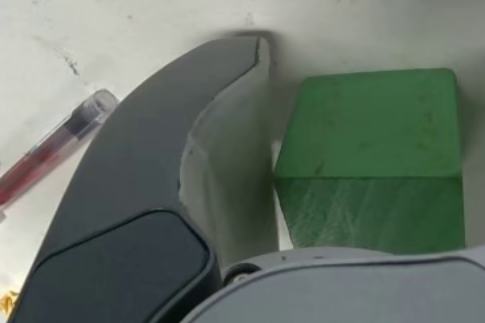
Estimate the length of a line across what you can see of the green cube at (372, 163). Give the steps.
Physical span ≈ 3.9 cm
Opposite edges: (276, 168), (460, 159)
Span in the image = √((460 - 276)² + (168 - 159)²) = 184 px
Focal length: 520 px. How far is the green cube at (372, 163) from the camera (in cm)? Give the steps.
Distance from the camera = focal length · physical span / span in the image = 520 · 3.9 / 184 = 11.0 cm
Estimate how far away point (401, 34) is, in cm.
13.1
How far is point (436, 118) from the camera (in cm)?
11.5
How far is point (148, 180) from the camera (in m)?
0.080
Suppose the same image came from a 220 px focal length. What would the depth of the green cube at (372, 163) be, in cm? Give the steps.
Distance from the camera = focal length · physical span / span in the image = 220 · 3.9 / 184 = 4.7 cm
